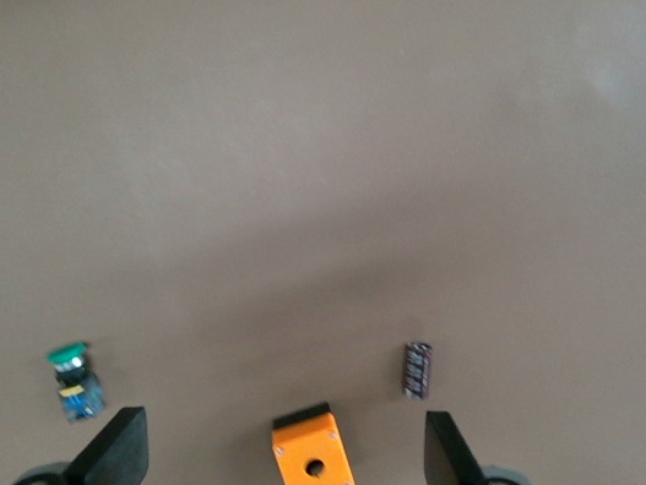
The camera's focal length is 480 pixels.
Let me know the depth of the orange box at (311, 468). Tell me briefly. The orange box at (311, 468) sits about 52.0 centimeters away.
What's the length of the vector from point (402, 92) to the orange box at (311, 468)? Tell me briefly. It's about 43.1 centimeters.
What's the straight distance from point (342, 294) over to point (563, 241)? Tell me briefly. Estimated: 28.1 centimeters.
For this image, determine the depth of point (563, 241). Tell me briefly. Approximately 58.2 centimeters.
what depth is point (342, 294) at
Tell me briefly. Around 55.4 centimeters.
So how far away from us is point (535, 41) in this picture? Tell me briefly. Around 54.5 centimeters.
